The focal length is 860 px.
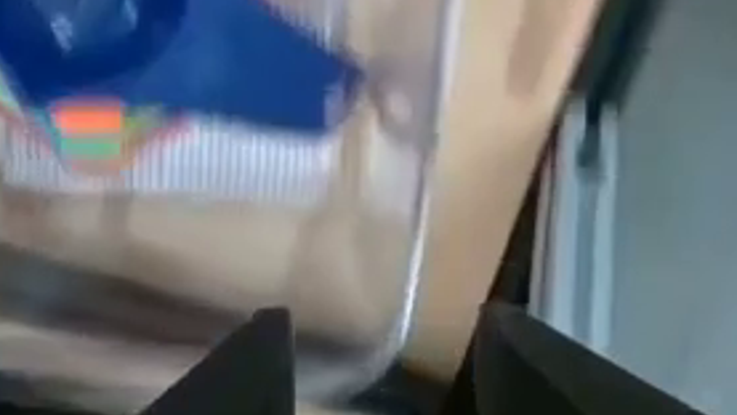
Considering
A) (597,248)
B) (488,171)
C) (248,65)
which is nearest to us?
(248,65)

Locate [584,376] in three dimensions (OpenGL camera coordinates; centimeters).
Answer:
(2.1, -1.6, -8.5)

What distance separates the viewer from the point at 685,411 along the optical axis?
78 mm

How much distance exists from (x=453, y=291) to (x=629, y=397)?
0.24 meters

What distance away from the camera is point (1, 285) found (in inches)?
11.85

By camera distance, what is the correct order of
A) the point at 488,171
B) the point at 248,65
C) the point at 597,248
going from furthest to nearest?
1. the point at 488,171
2. the point at 597,248
3. the point at 248,65

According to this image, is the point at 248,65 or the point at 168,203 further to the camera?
the point at 168,203

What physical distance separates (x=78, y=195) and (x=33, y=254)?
0.03 meters

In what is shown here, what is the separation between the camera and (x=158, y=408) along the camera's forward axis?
0.07m

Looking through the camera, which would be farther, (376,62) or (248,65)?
(376,62)

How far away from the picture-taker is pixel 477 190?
31.4cm

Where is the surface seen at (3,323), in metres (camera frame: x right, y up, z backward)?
(-0.129, -0.041, -0.296)

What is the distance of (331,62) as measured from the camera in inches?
9.91

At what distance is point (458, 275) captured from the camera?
1.060 ft

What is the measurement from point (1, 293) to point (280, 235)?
0.336 ft

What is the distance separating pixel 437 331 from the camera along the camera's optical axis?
0.33 m

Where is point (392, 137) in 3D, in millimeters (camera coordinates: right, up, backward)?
(8, 25, -306)

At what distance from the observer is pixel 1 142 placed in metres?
0.30

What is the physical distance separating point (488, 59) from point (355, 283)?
0.09 metres

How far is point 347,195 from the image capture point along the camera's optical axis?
1.020ft

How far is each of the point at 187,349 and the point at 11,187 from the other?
0.284 feet

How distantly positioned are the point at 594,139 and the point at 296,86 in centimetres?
11.6
